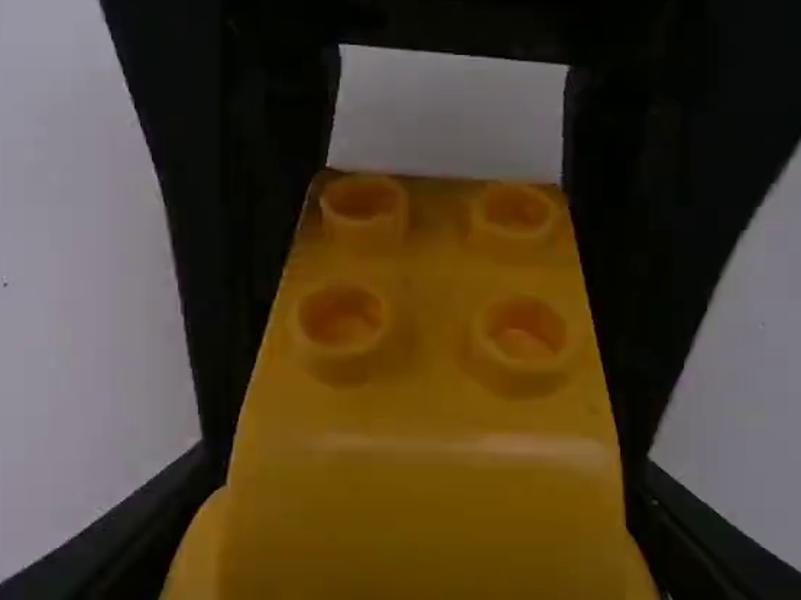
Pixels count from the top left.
- Please state the horizontal and vertical adjustment that aligns the gripper's axis with the yellow top block. A rough figure will do.
- Right: 0 cm; up: 4 cm.
- what is distance of the yellow top block to the camera
A rough figure will do.
- 5 cm.
